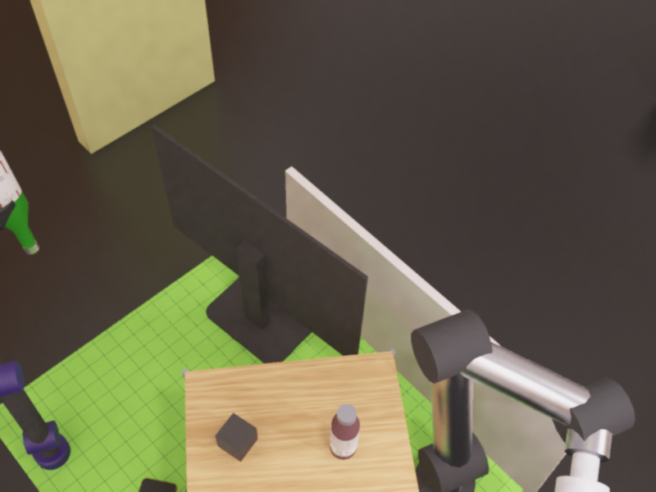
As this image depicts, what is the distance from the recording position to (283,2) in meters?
3.746

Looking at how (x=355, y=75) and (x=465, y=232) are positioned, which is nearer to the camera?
(x=465, y=232)

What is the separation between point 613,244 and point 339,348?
1.763m

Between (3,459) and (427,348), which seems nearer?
(427,348)

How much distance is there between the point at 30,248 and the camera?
5.611ft

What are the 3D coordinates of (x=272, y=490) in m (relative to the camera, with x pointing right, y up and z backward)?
(-0.089, -0.392, -1.267)

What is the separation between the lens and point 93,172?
3.126m

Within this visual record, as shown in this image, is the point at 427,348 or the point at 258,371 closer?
the point at 427,348

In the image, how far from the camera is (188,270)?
2.877 meters

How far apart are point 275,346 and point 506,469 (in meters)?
0.655

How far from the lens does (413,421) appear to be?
1.649 m

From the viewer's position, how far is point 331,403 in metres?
1.355

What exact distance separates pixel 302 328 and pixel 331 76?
6.391ft

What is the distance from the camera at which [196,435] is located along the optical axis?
4.320ft

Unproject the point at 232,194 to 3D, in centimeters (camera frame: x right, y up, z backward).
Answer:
(-17.7, 9.5, -146.9)

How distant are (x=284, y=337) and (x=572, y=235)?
1.649 metres

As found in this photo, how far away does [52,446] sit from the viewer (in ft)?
4.930
